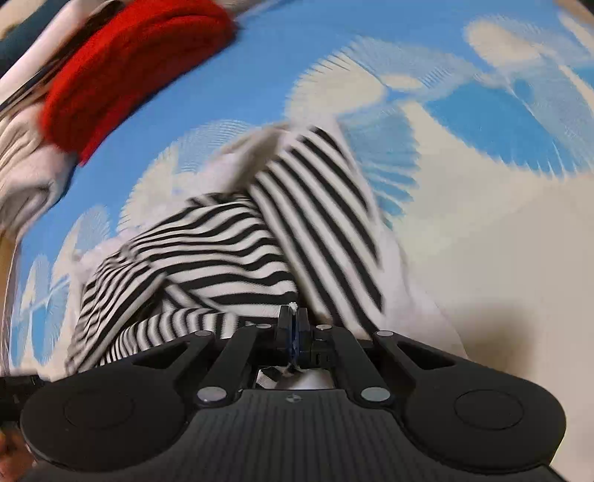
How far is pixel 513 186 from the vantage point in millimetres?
180

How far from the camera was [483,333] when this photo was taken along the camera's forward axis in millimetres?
156

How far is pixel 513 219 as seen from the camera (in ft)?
0.56

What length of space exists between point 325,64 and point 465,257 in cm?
32.4

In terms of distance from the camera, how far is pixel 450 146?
21.8 cm

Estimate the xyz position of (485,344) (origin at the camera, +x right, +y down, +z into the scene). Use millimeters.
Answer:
(134, 66, 152)

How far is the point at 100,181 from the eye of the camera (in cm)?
49.7

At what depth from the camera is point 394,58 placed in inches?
11.50

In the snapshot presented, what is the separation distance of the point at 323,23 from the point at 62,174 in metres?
0.80

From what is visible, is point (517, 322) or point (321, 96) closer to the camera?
point (517, 322)

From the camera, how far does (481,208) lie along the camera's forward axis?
18.8cm

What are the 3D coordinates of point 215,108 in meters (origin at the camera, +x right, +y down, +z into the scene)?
(-0.128, -0.231, 0.400)

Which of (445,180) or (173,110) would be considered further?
(173,110)

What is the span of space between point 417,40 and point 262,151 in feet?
0.97

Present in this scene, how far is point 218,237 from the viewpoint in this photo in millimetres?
250

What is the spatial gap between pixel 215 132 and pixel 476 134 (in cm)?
33.5

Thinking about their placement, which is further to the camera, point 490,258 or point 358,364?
point 490,258

